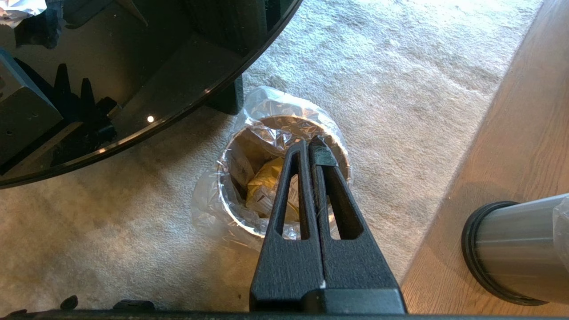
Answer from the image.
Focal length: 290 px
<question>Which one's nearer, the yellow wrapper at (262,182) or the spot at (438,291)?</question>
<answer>The yellow wrapper at (262,182) is nearer the lens.</answer>
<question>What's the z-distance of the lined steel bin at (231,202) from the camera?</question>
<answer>Looks like 16.6 in.</answer>
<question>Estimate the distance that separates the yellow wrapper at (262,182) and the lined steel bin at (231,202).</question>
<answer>About 2.3 in, straight-line.</answer>
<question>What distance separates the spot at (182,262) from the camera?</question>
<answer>The depth is 26.2 in.</answer>
